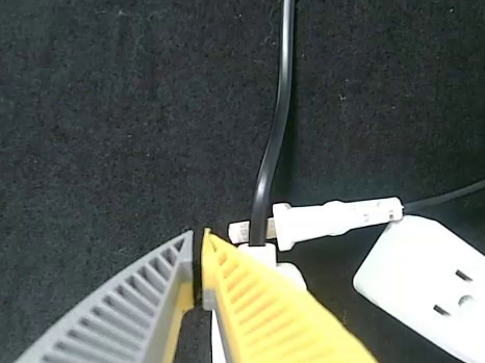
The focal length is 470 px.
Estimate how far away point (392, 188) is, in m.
0.160
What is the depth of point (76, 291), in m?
0.160
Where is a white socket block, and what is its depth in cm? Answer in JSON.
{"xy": [422, 273], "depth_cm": 13.5}
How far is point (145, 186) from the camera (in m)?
0.162
